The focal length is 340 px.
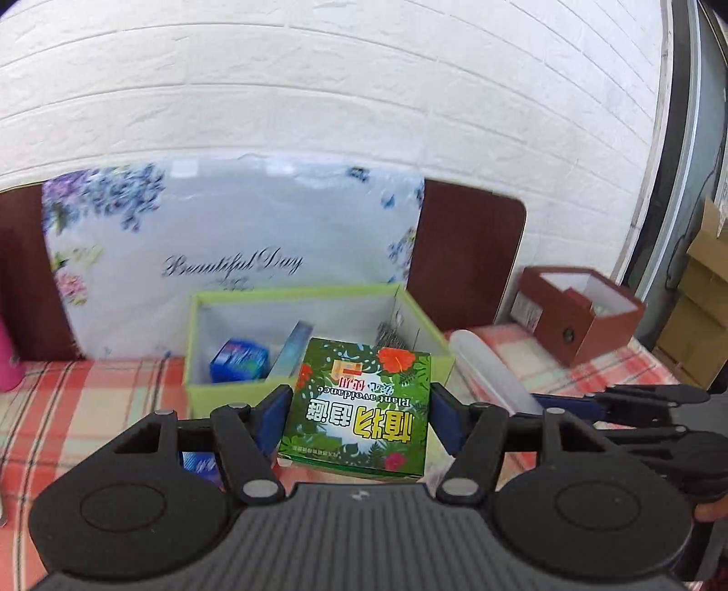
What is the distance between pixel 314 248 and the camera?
41.2 centimetres

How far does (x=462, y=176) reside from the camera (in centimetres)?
45.4

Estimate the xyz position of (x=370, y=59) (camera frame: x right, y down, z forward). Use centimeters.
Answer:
(1.4, -29.8, 32.6)

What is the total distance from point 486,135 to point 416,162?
0.412 feet

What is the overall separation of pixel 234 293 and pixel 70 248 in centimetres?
22.6

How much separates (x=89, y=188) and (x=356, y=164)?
32.6cm

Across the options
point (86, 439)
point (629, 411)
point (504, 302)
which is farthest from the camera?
point (504, 302)

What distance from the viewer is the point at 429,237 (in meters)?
0.46

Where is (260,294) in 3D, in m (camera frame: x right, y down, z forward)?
(-0.124, -0.017, 0.414)

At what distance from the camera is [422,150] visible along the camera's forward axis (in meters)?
0.41

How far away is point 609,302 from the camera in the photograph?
63.0cm

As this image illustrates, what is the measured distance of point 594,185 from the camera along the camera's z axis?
0.56 m

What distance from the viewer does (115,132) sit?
26.9 cm

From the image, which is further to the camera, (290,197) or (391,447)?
(290,197)

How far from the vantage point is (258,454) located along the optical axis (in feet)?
0.24

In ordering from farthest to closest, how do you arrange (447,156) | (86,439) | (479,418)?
(447,156), (86,439), (479,418)

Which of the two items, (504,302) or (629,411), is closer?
(629,411)

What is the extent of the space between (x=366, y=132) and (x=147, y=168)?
10.31 inches

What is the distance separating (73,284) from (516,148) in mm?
663

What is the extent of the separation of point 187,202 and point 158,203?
0.115ft

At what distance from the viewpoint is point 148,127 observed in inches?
11.19

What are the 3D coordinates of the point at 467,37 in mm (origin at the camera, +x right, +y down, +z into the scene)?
(149, -370, 335)

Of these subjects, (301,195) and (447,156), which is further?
(447,156)
